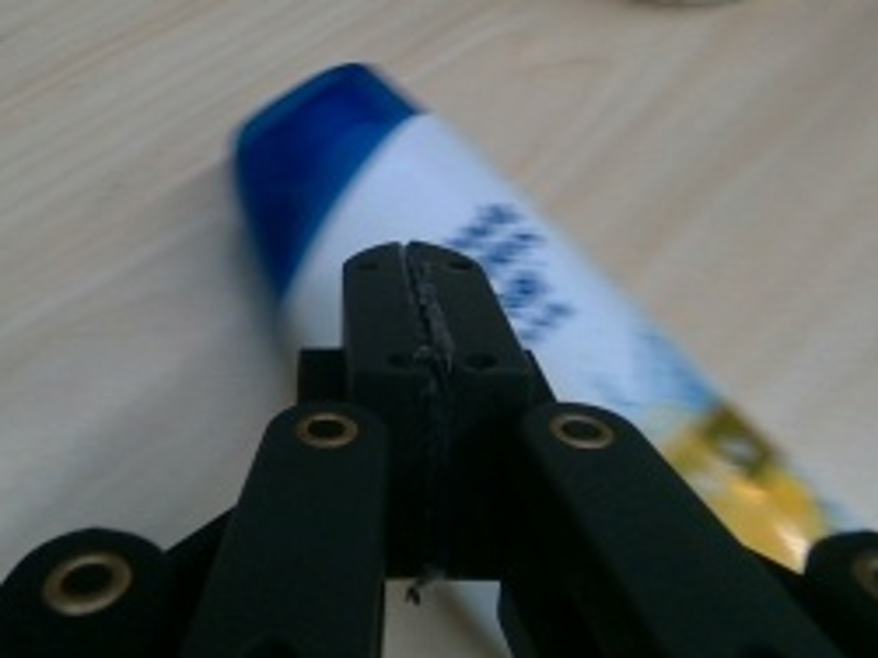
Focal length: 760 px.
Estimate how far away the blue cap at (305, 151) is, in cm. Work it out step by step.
True size ≈ 4.4 cm
Endpoints: (249, 229), (367, 68)
Size in the image = √((367 − 249)² + (229 − 68)²) = 200 px
Distance = focal length × true size / size in the image = 760 × 4.4 / 200 = 16.7 cm
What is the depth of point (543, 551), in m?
0.068
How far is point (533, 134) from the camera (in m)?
0.200
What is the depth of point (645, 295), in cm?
18.0
